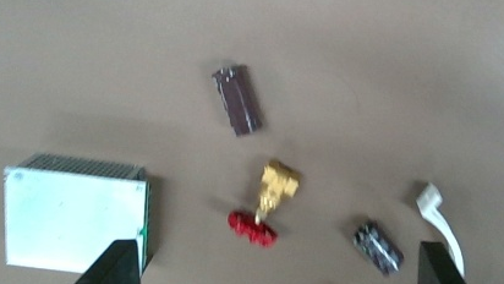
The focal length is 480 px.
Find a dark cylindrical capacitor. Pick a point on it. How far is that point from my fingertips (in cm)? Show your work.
Where the fingertips would meet: pixel (278, 267), depth ≈ 16.4 cm
Dark cylindrical capacitor: pixel (236, 99), depth ≈ 43.0 cm
Ahead = object depth − fingertip depth = 43.0 − 16.4 = 26.6 cm
Right of the fingertips ≈ -5.5 cm
Down from the fingertips ≈ -5.2 cm
Total distance = √(ahead² + right² + down²) = √(26.6² + (-5.5)² + (-5.2)²) = 27.7 cm
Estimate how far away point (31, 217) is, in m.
0.44
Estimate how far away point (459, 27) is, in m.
0.44
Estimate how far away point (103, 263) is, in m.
0.13
